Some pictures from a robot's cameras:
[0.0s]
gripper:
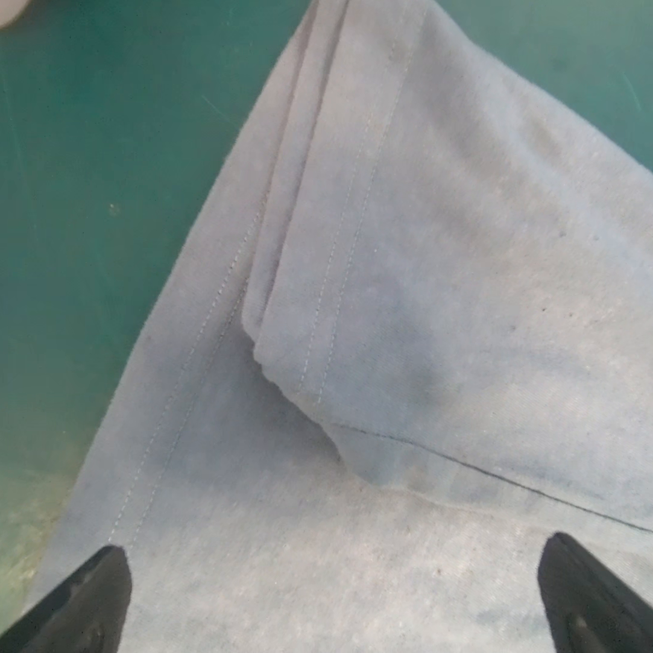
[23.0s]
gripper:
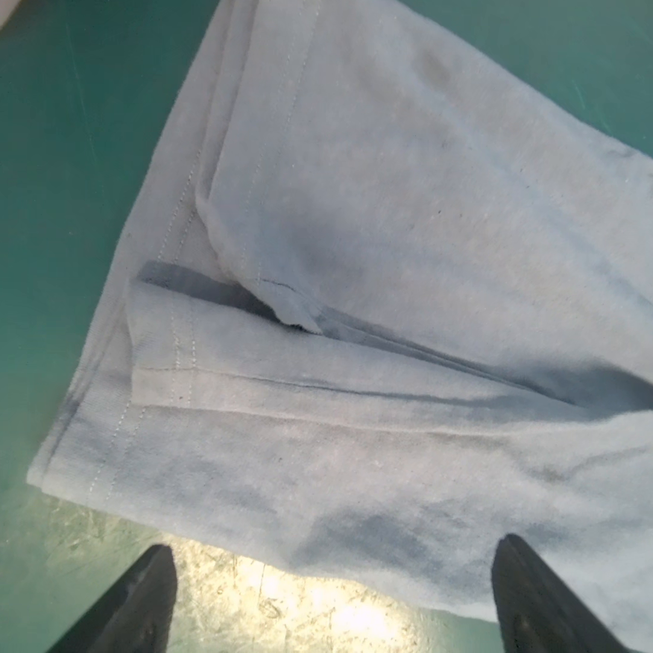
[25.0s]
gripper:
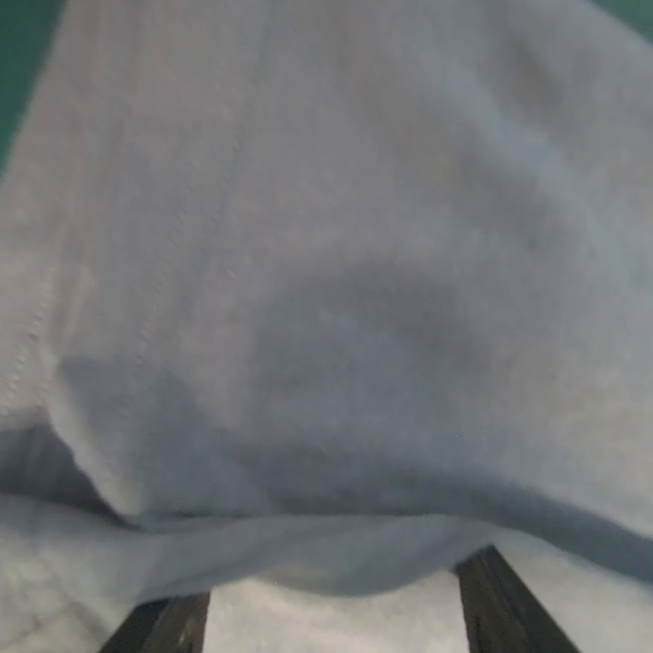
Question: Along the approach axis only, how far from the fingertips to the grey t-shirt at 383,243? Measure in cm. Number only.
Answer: 2.8

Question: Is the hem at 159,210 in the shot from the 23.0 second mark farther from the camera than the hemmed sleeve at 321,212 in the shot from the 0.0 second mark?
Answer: yes

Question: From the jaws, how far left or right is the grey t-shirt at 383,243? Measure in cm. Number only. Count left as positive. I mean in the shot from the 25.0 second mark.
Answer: -1.3

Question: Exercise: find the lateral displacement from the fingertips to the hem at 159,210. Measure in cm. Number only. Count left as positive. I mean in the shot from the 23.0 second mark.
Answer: +6.6

